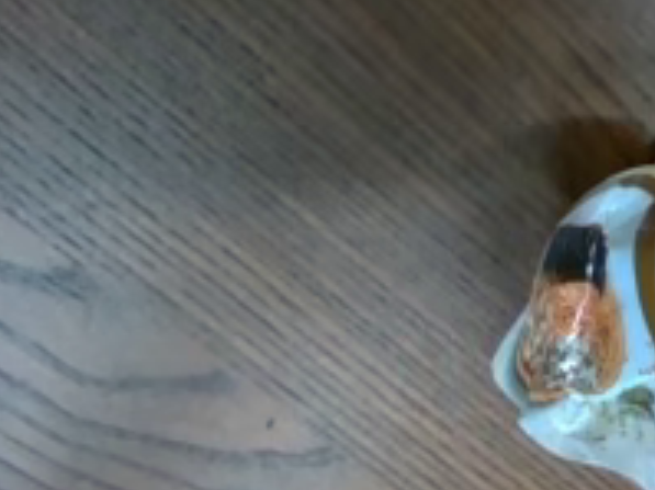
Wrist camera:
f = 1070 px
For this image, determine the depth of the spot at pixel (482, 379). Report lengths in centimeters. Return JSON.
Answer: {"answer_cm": 24.7}
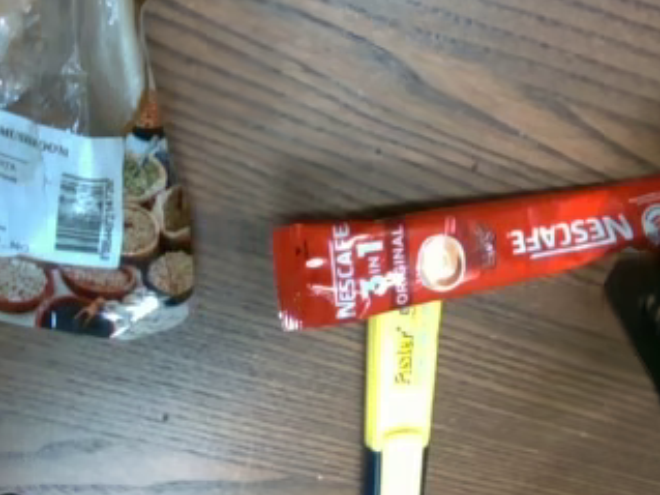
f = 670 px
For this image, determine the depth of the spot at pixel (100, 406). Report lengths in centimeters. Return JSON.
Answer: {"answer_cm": 23.4}
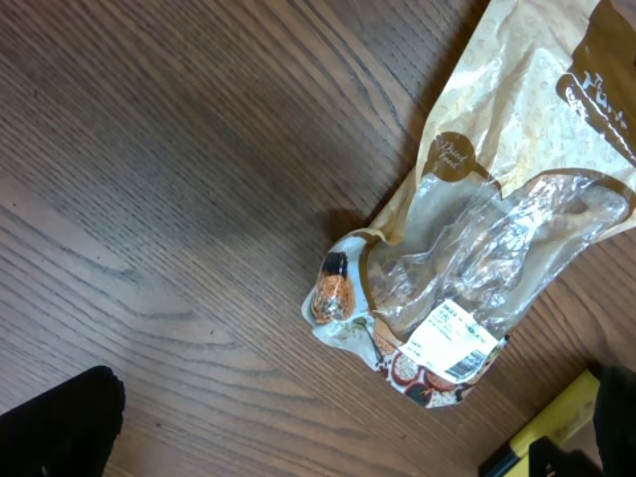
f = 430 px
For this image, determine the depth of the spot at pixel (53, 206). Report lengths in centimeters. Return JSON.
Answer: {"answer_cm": 22.0}
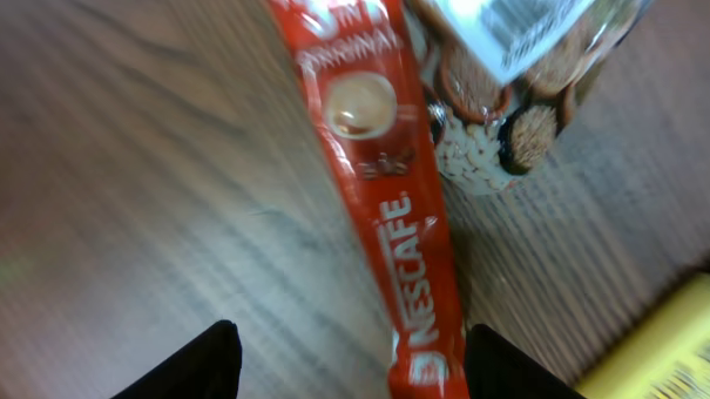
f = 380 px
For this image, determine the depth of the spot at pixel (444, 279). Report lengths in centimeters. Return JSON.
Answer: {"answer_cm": 11.2}
